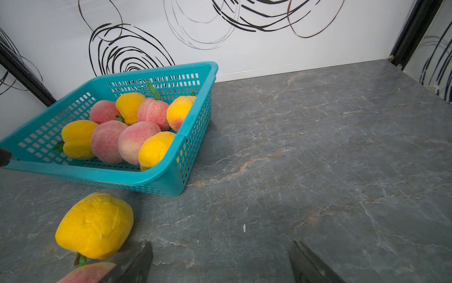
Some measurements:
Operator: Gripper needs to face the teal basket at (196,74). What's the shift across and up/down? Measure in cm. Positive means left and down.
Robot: (5.9, -5.6)
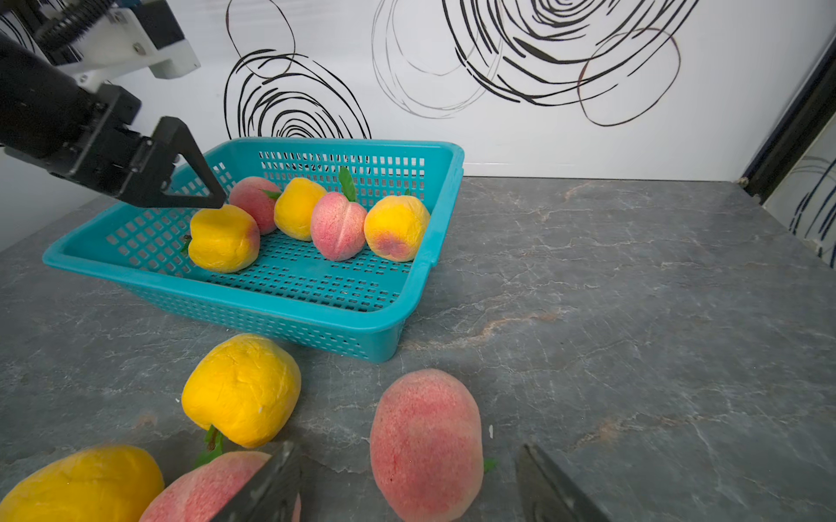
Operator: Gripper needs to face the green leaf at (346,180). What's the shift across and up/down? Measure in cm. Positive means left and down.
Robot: (8.1, -1.3)
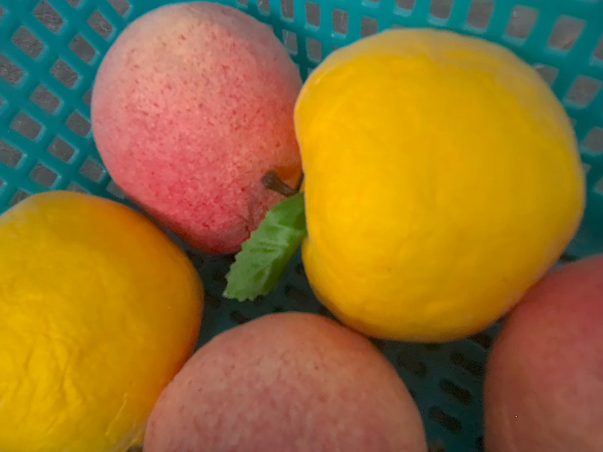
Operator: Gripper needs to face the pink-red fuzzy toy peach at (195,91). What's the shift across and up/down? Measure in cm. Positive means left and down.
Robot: (2.9, -6.6)
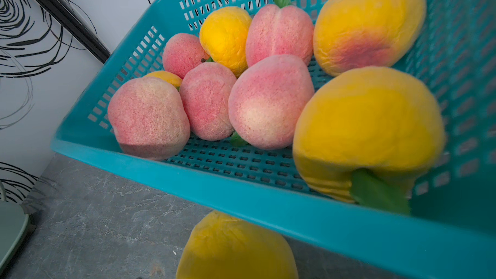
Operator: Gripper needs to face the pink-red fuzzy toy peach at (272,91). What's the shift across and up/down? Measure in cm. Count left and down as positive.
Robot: (-2.7, -7.0)
